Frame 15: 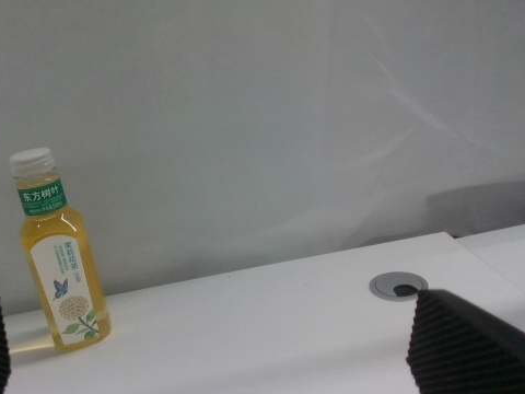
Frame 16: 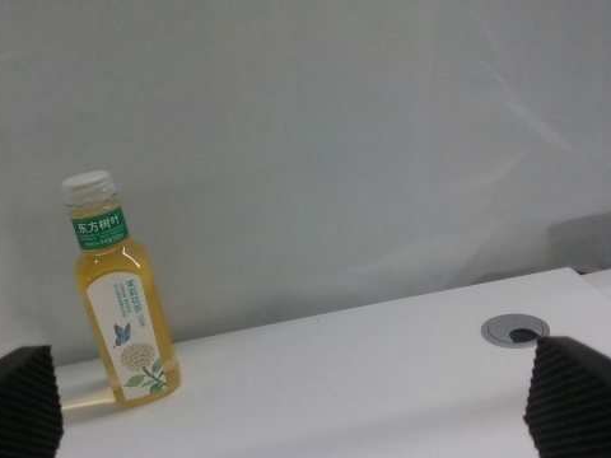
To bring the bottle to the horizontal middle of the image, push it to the right.
